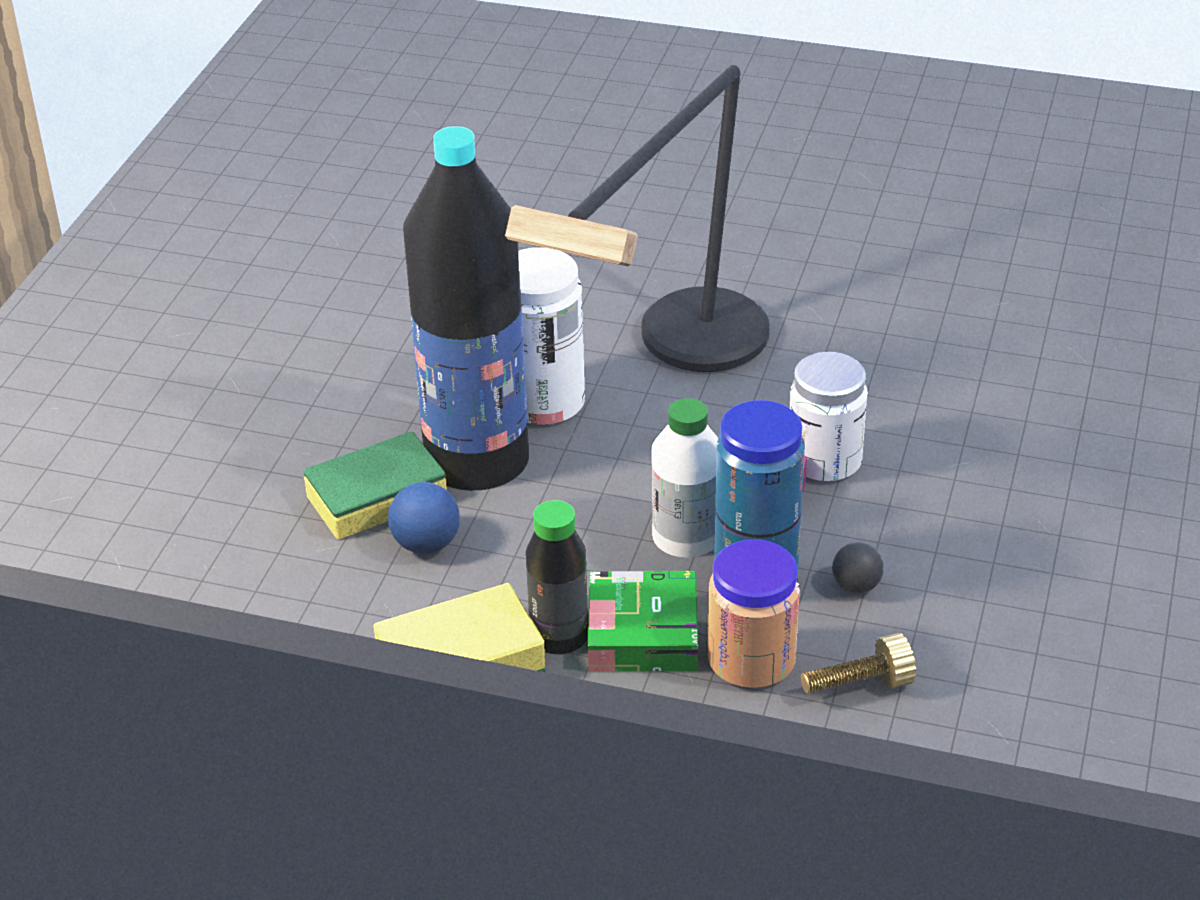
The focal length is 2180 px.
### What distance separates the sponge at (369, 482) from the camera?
1.76 m.

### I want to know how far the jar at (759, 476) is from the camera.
1.60 m.

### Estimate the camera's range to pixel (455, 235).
1.64 m.

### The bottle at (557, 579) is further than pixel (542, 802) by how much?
0.55 m.

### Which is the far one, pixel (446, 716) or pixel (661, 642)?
Pixel (661, 642).

